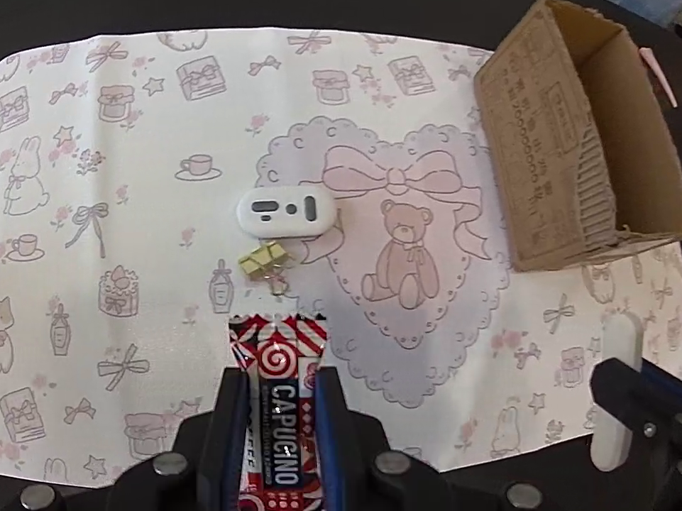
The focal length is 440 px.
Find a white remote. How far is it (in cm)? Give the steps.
Position in the image: (275, 212)
Endpoints: (237, 214), (335, 209)
Size in pixels = sqrt((335 - 237)^2 + (214 - 209)^2) = 98 px
Real size: about 7.3 cm
Distance = focal length * real size / size in pixels = 440 * 7.3 / 98 = 32.8 cm
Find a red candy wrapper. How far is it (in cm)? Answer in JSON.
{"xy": [279, 353], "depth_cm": 12.0}
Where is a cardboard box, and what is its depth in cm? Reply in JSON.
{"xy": [583, 151], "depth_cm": 23.4}
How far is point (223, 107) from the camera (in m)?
0.344
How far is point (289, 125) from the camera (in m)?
0.345
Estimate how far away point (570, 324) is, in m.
0.337
